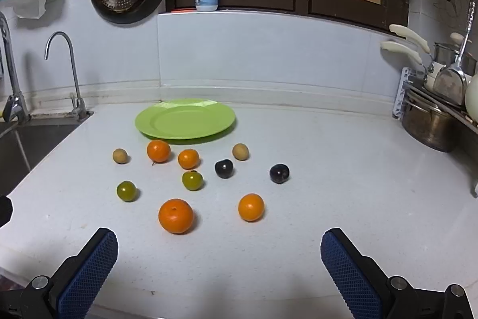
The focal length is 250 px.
Going straight to the smaller orange seen at (x=251, y=207) from the biggest orange seen at (x=176, y=215), does the wrist move toward the image's left or right side? right
After swapping the smaller orange seen at (x=251, y=207) with the biggest orange seen at (x=176, y=215), is the smaller orange seen at (x=251, y=207) on the right or left side of the biggest orange seen at (x=176, y=215), as seen by the camera? left
